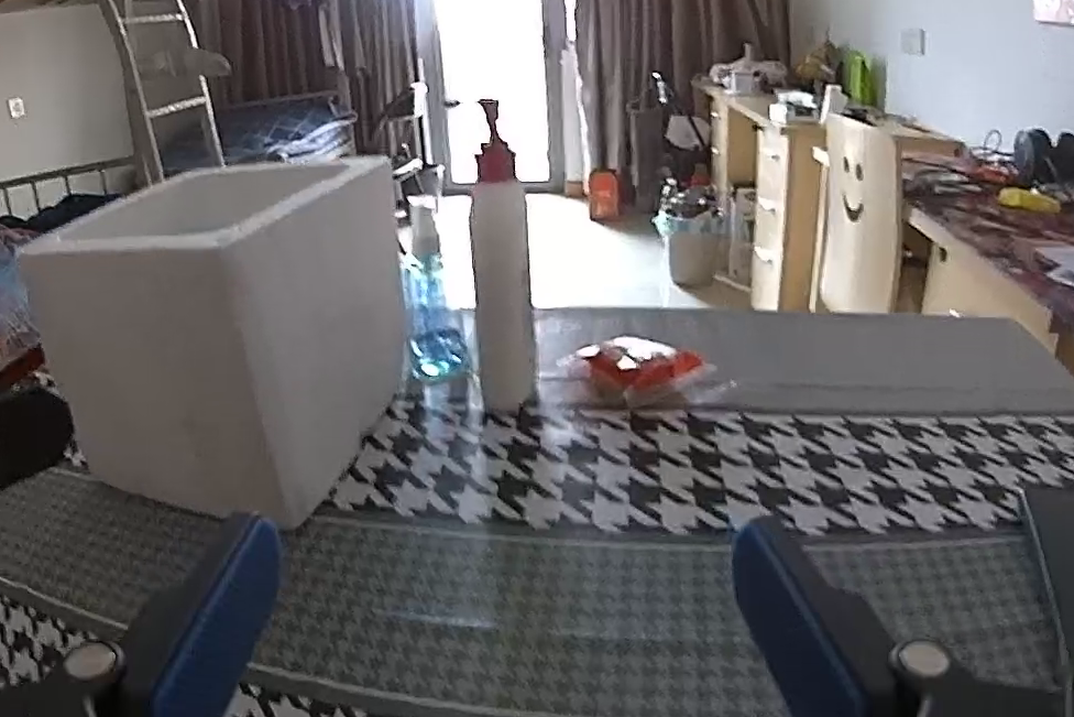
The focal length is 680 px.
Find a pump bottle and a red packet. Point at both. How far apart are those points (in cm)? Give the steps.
Pump bottle: at (504, 296), depth ~ 40.7 cm
Red packet: at (631, 368), depth ~ 43.6 cm
Gap in the image plane ~ 9.4 cm
Depth gap = 43.6 - 40.7 = 2.9 cm
Total distance = sqrt(gap in the image plane**2 + depth gap**2) = sqrt(9.4**2 + 2.9**2) = 9.8 cm
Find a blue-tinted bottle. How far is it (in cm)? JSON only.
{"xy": [430, 329], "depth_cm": 47.0}
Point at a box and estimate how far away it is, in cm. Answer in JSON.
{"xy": [227, 329], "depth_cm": 28.3}
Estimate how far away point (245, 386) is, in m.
0.295
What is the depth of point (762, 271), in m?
2.064
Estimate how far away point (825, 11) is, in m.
2.583
